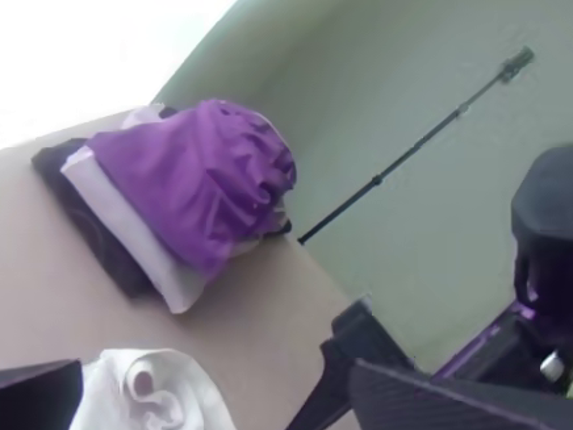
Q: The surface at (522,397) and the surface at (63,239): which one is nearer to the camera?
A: surface at (522,397)
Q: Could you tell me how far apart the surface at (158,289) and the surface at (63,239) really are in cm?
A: 10
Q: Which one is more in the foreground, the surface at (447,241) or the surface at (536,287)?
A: surface at (536,287)
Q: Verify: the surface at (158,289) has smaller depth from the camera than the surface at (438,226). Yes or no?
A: yes
